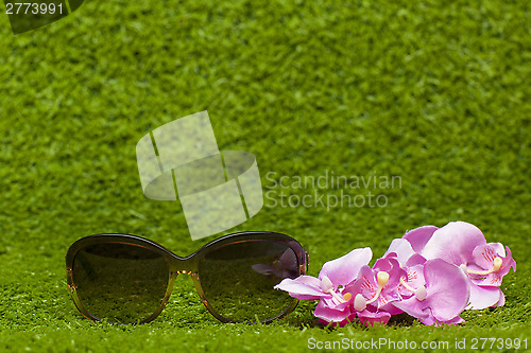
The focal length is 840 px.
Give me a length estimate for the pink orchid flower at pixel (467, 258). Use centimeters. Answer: I'd put the pink orchid flower at pixel (467, 258) at 6.2 centimeters.
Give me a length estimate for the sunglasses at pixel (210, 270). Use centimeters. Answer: I'd put the sunglasses at pixel (210, 270) at 14.6 centimeters.
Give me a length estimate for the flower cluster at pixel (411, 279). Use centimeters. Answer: I'd put the flower cluster at pixel (411, 279) at 13.1 centimeters.
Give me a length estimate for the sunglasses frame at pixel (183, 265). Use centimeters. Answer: I'd put the sunglasses frame at pixel (183, 265) at 14.7 centimeters.
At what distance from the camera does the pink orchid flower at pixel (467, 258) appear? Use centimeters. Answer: Somewhere near 48.8 centimeters.
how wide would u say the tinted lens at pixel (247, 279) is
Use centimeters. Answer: roughly 5.9 centimeters
